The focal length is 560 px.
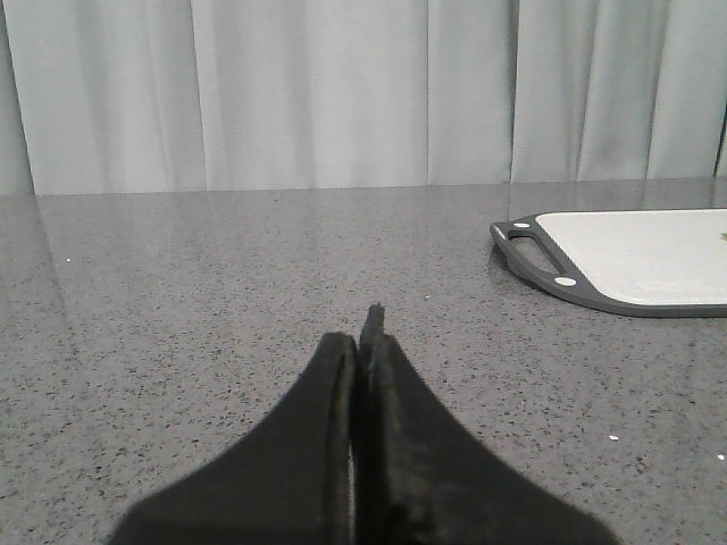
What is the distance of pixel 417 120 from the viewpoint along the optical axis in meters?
0.75

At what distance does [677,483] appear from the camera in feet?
0.76

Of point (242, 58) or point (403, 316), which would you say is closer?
point (403, 316)

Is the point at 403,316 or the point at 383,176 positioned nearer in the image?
the point at 403,316

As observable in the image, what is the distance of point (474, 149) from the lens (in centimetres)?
76.0

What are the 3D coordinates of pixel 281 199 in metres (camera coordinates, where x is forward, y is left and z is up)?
(0.731, 0.110, 0.063)

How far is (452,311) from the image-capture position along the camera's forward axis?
393mm

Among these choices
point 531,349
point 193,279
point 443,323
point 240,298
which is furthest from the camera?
point 193,279

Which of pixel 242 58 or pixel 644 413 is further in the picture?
pixel 242 58

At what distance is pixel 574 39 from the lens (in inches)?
28.07

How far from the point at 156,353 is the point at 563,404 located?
24.1 centimetres

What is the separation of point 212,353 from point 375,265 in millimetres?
181

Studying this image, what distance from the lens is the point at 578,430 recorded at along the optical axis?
10.44 inches

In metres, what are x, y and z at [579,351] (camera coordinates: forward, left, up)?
(0.335, -0.129, -0.062)

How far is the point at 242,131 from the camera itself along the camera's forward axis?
29.70 inches

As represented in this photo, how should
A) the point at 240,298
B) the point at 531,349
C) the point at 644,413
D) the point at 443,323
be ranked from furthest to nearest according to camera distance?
the point at 240,298, the point at 443,323, the point at 531,349, the point at 644,413

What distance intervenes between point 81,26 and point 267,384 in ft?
2.00

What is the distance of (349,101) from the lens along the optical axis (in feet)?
2.43

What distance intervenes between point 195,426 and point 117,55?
1.971ft

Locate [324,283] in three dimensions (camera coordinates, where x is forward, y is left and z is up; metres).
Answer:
(0.452, 0.033, -0.029)

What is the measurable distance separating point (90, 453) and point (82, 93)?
1.999 ft

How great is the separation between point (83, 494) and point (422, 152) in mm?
608

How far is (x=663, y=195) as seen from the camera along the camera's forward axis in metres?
0.68
